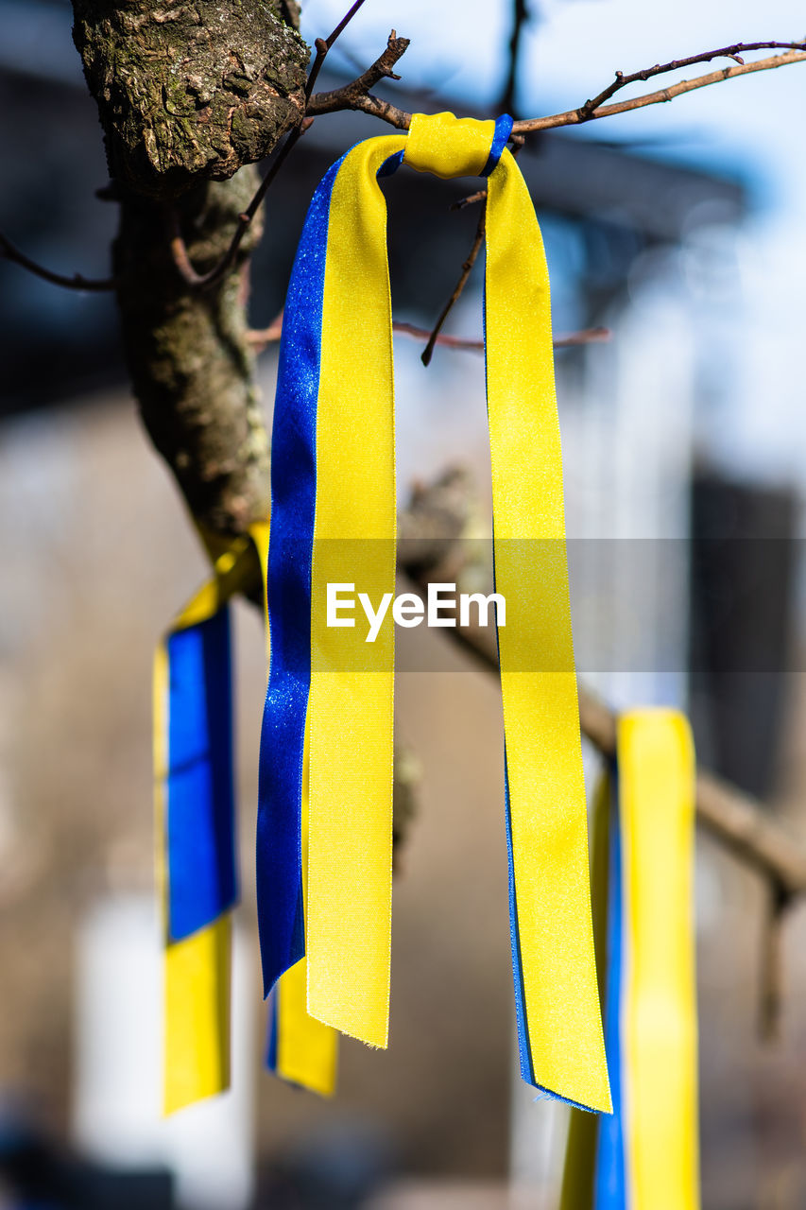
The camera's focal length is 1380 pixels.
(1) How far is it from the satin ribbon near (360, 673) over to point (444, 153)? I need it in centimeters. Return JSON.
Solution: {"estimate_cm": 15.8}
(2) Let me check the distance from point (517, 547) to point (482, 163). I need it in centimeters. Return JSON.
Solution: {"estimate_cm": 11.7}
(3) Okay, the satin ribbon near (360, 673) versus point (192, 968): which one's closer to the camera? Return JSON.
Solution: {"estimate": "satin ribbon near (360, 673)"}
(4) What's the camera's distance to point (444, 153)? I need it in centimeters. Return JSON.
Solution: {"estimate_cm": 41.4}
